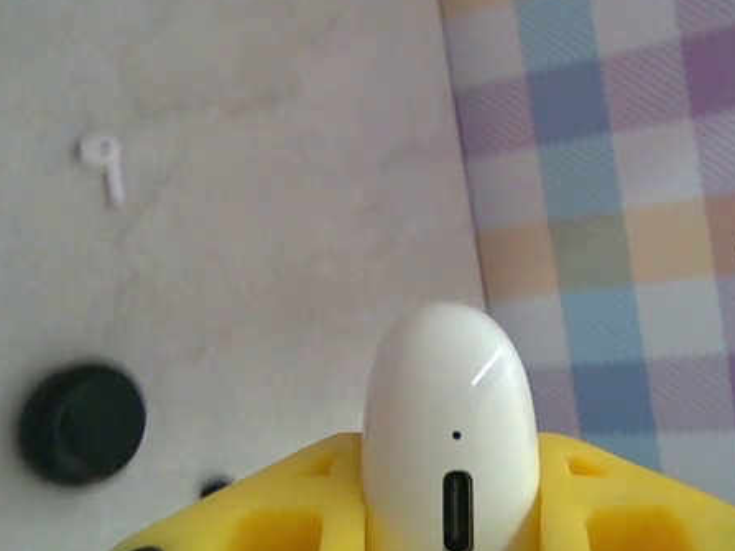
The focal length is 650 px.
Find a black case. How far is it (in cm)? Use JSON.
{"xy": [83, 423], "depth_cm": 24.6}
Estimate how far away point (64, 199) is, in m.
0.270
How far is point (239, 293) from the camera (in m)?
0.362
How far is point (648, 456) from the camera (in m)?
0.752
